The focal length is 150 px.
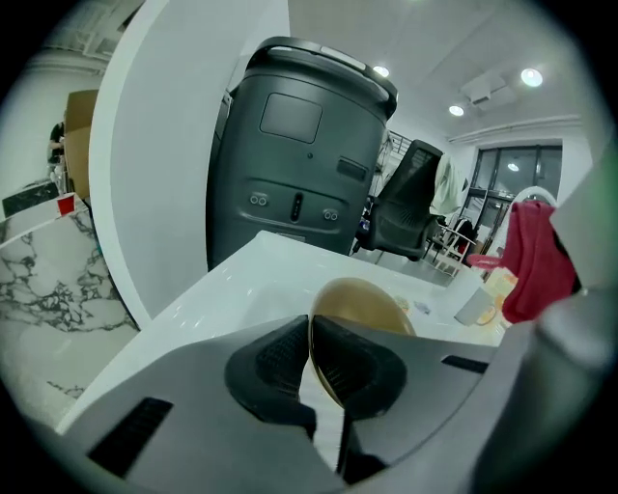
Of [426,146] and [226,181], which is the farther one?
[426,146]

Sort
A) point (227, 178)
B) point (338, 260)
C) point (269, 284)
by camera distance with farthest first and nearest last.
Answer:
point (227, 178) > point (338, 260) > point (269, 284)

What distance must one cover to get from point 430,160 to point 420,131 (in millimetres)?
6803

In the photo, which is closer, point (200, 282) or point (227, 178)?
point (200, 282)

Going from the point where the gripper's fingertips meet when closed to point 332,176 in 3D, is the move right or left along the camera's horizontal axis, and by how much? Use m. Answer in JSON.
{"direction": "right", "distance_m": 0.064}

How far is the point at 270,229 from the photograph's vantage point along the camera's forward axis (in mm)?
456

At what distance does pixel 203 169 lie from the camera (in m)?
0.29

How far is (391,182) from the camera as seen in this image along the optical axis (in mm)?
650

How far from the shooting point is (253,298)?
186 millimetres

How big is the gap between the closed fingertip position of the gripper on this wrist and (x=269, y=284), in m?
0.13

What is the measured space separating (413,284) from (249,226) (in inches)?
18.90

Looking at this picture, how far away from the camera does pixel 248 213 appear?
1.386 ft

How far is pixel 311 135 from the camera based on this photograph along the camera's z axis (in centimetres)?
35.5

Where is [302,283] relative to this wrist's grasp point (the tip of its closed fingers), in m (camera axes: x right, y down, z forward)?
(-0.019, 0.010, 0.135)

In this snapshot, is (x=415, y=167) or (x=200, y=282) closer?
(x=200, y=282)

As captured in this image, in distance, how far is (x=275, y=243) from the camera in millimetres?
294

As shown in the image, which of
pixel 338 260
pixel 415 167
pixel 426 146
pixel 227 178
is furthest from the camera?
pixel 415 167

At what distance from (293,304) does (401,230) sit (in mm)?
827

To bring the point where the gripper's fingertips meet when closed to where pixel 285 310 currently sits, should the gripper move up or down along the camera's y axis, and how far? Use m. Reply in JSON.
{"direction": "down", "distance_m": 0.038}

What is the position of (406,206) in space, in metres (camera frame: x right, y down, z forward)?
(0.552, -0.224, 0.730)

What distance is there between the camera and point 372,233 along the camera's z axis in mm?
755

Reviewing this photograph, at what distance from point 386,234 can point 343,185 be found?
469mm

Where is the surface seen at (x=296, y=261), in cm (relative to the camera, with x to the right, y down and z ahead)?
(-2.3, 3.0, 27.5)

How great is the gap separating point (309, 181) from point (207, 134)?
0.30 m

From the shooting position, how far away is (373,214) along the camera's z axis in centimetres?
75.7

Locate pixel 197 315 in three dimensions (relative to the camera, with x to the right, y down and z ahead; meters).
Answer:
(-0.122, 0.076, 0.127)

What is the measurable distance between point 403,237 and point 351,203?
52.4 cm
